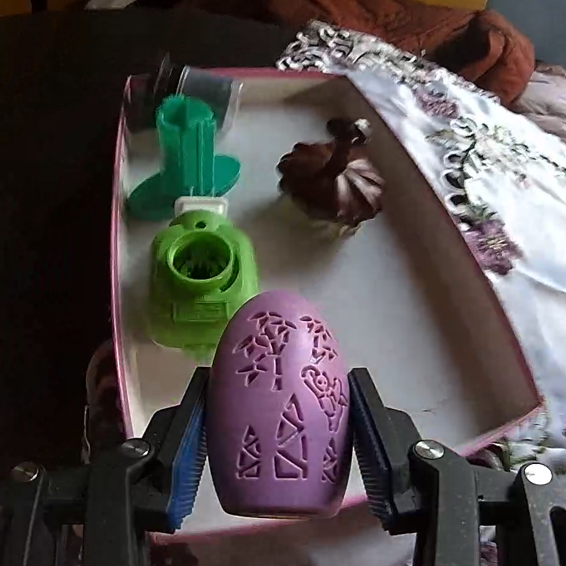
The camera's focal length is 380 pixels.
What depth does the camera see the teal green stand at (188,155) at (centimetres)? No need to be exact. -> Roughly 19 centimetres.
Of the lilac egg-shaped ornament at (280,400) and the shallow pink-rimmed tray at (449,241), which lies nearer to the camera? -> It looks like the lilac egg-shaped ornament is nearer.
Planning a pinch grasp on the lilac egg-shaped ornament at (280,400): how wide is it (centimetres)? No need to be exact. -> Approximately 4 centimetres.
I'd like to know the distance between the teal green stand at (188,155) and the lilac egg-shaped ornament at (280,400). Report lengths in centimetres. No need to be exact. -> approx 15 centimetres
